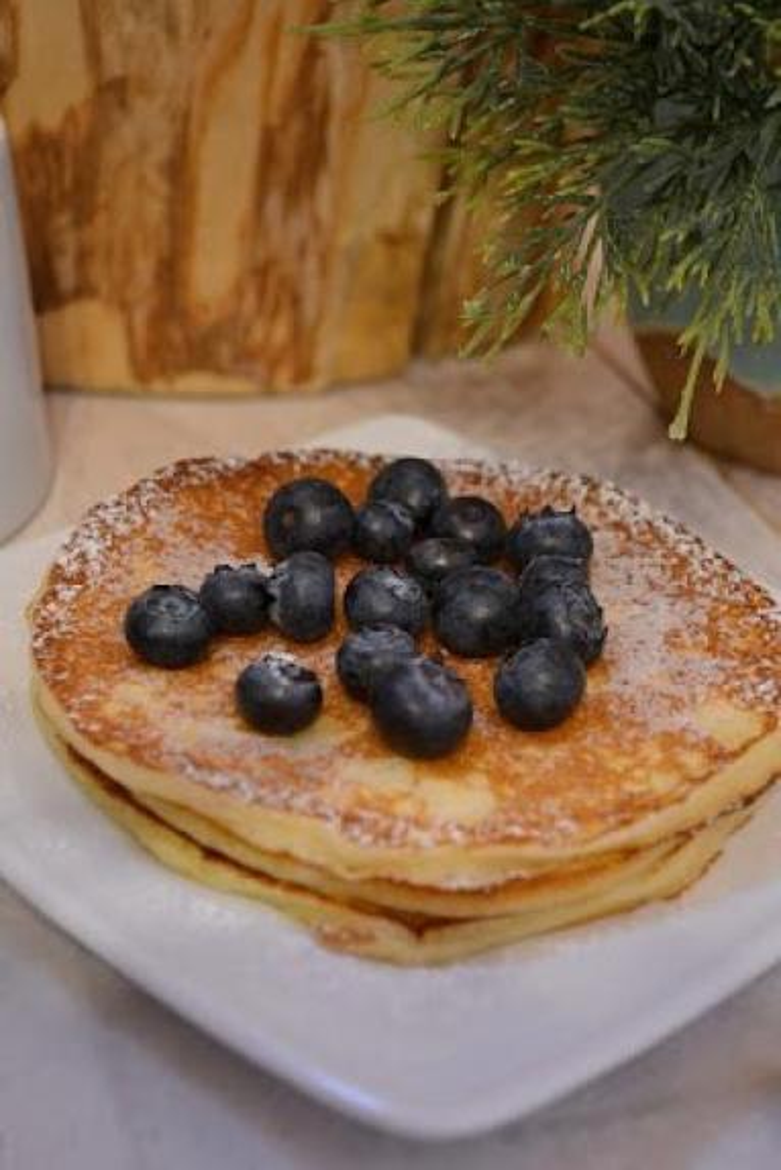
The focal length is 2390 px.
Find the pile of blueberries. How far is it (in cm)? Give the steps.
Position in the image: (398, 610)
Edge pixels: (129, 610), (598, 606)
Span in pixels = sqrt((598 - 129)^2 + (610 - 606)^2) = 469 px
True span ≈ 8.2 cm
Depth = focal length * true span / span in pixels = 2390 * 8.2 / 469 = 41.8 cm
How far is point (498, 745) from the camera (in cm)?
39.5
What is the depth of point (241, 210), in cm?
54.6
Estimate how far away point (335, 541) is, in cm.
44.2
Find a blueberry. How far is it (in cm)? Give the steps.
Position in the image: (423, 708)
Edge pixels: (390, 671), (455, 747)
Span in pixels = sqrt((455 - 390)^2 + (747 - 671)^2) = 100 px
True span ≈ 1.6 cm
Depth = focal length * true span / span in pixels = 2390 * 1.6 / 100 = 38.2 cm
